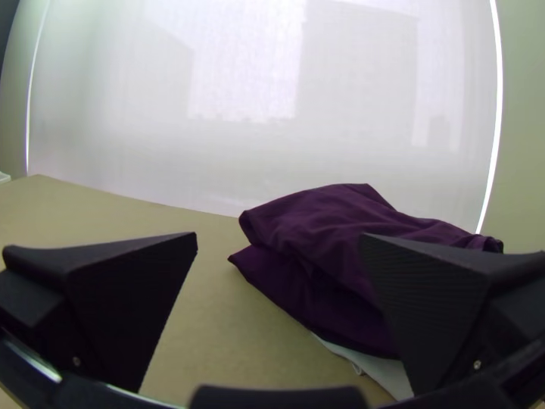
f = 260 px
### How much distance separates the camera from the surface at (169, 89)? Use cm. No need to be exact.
Roughly 65cm.

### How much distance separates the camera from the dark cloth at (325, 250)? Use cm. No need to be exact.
Roughly 24cm.

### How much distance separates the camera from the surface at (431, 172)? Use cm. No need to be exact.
Roughly 61cm.

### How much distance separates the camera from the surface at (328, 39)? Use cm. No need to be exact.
Roughly 56cm.

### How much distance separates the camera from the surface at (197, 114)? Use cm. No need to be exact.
Roughly 66cm.

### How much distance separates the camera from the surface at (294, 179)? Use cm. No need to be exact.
Roughly 67cm.

